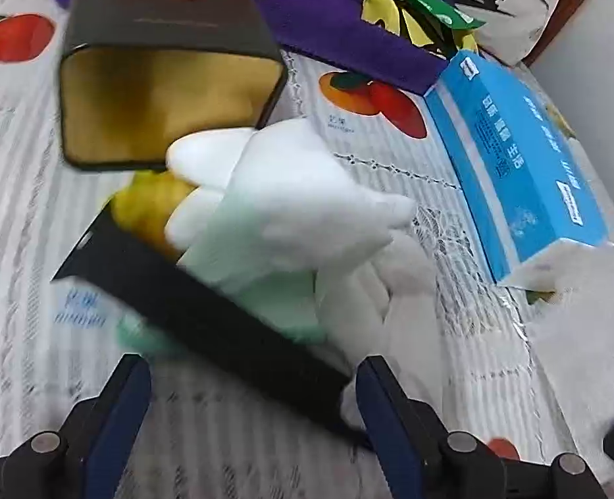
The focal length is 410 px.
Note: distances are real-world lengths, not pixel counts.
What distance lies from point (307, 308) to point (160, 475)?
73 mm

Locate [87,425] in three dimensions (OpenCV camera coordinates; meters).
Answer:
(-0.046, 0.038, 0.072)

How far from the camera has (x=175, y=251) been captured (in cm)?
13.8

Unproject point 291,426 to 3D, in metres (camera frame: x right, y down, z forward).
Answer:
(-0.004, 0.061, 0.130)

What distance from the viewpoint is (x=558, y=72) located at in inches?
24.38

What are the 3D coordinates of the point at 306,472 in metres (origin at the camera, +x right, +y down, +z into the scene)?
(0.002, 0.076, 0.124)

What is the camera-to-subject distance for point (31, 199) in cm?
12.7

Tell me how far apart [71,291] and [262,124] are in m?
0.10

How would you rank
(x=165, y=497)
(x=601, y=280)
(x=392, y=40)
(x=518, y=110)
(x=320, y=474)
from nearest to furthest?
(x=165, y=497) → (x=320, y=474) → (x=518, y=110) → (x=392, y=40) → (x=601, y=280)

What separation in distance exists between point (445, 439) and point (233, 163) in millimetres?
110

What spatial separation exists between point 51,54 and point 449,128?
0.25m

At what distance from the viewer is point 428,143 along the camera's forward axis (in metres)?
0.26

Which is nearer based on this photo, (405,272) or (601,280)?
(405,272)

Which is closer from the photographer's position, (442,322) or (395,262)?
(395,262)

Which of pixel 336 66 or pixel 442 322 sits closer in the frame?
pixel 442 322

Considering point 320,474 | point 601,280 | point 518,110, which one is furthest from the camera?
point 601,280

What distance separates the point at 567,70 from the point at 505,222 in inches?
25.16

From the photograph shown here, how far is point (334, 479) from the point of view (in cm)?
12.7

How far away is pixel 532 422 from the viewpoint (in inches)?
7.17

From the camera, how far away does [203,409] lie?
0.396ft

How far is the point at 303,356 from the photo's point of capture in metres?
0.13

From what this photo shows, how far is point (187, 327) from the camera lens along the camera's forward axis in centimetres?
11.8

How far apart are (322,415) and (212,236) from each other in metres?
0.07
